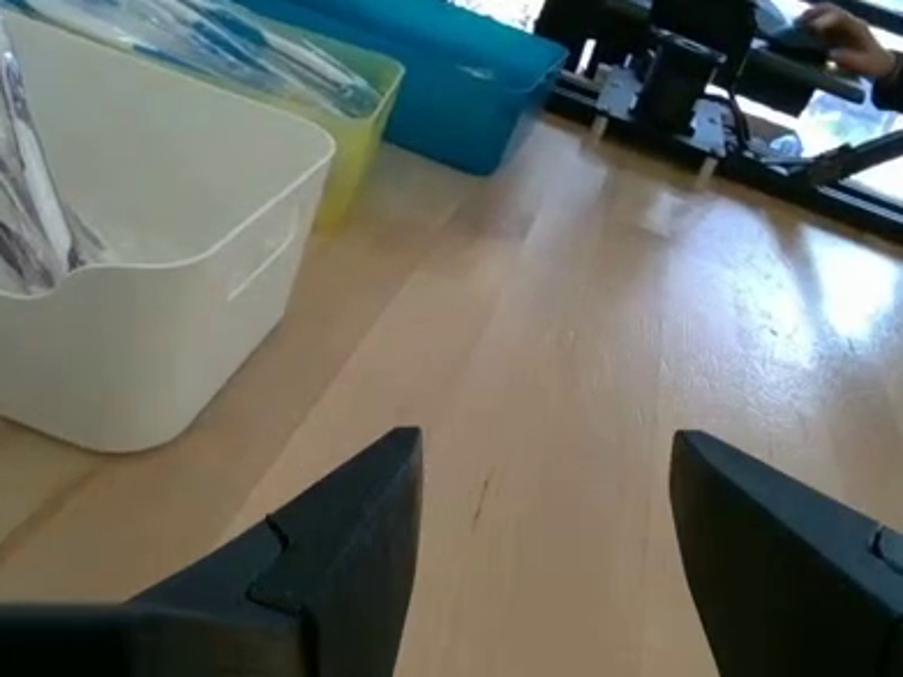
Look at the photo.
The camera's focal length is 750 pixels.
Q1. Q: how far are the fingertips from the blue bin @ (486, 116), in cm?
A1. 42.9 cm

